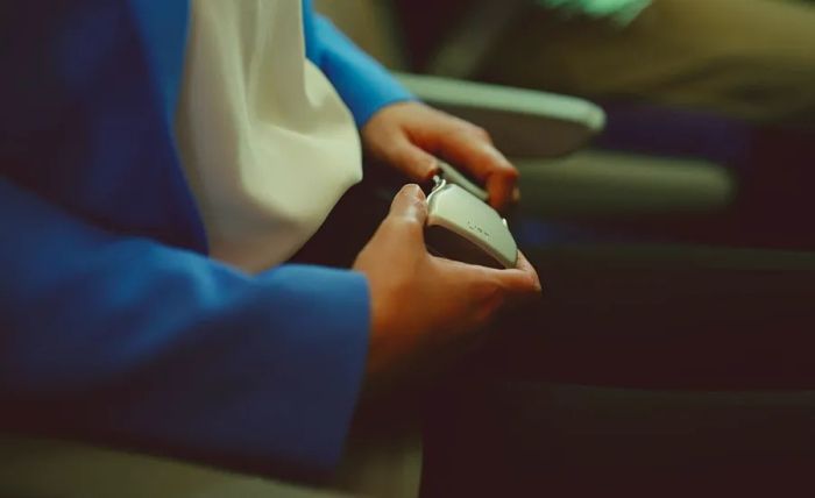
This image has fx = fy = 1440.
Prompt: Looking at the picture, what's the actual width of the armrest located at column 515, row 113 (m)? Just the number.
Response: 0.06

